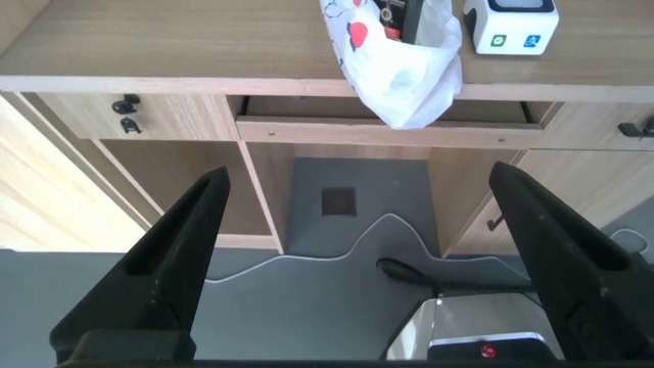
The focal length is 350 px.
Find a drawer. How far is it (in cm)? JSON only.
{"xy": [171, 117], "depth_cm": 57.6}
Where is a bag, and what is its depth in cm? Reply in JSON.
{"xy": [405, 78], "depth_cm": 38.4}
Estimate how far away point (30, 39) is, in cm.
54.2
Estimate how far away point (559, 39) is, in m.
0.538
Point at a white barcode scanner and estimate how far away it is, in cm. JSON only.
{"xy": [512, 25], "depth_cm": 47.6}
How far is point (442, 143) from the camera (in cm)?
61.2
